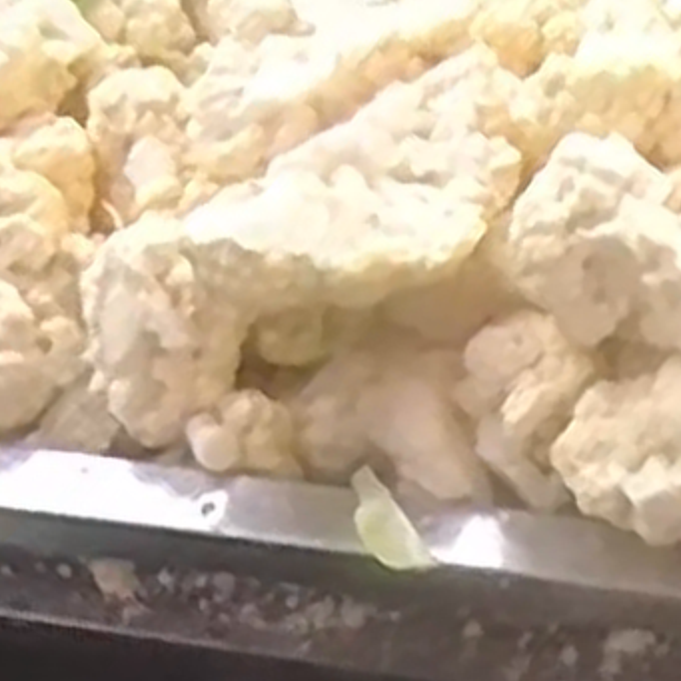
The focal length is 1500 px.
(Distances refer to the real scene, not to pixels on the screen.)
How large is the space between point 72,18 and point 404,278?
0.272 meters

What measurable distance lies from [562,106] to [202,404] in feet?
0.599

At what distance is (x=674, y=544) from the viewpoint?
0.535 metres

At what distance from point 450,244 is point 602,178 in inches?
2.48

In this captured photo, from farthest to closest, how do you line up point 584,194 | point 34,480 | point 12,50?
point 12,50 > point 34,480 > point 584,194

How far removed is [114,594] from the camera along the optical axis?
2.015ft

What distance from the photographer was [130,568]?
61.1 centimetres

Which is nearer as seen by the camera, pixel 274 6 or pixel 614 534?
pixel 614 534

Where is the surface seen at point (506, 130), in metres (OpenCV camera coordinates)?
(0.065, -0.082, 0.581)

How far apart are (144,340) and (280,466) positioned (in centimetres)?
7.1

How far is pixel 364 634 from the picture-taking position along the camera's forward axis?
59.7 centimetres

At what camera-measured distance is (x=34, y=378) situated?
0.594 meters

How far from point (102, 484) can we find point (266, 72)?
0.182 meters

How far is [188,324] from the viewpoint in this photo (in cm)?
58.1

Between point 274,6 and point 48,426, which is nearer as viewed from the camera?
point 48,426

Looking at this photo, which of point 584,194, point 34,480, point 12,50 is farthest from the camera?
point 12,50

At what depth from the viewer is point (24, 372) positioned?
589 millimetres

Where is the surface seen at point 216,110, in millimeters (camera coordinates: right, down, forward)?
(-51, -95, 622)

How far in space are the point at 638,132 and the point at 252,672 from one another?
0.354m

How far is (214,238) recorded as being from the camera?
53.2cm

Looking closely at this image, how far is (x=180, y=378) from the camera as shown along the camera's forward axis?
1.929 ft

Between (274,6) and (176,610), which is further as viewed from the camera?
(274,6)

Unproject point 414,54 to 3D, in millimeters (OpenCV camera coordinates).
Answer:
(30, -117, 611)
